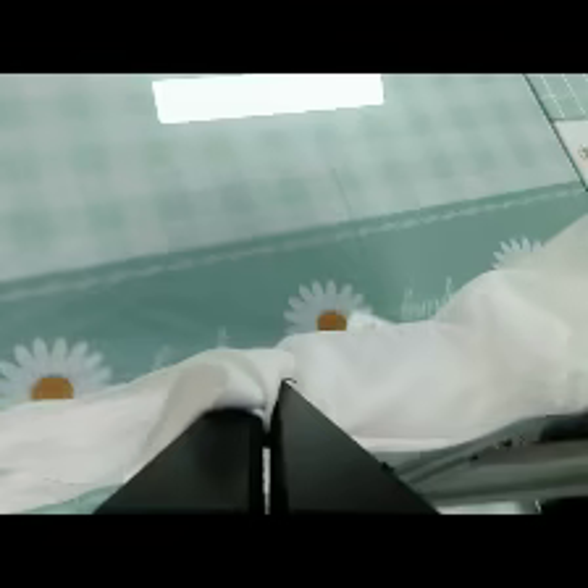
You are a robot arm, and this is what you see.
how far is point 389,232 from point 114,182 in real life
Options: 33 cm | 71 cm | 150 cm
Answer: 33 cm
how far is point 211,153 from point 59,387 in real life
Options: 18 cm | 32 cm
Answer: 32 cm
how far is point 332,282 from point 38,263 in real life
Options: 13 cm | 32 cm | 8 cm | 20 cm
Answer: 32 cm
please estimate depth for point 114,182
Options: 26 cm | 69 cm | 43 cm | 16 cm
Answer: 69 cm
Which is nearer in depth, point 389,232 or point 59,387?
Options: point 389,232 | point 59,387
Answer: point 59,387
How far is point 358,279 from where the picture was taken?
Options: 74 cm | 117 cm | 47 cm
Answer: 74 cm
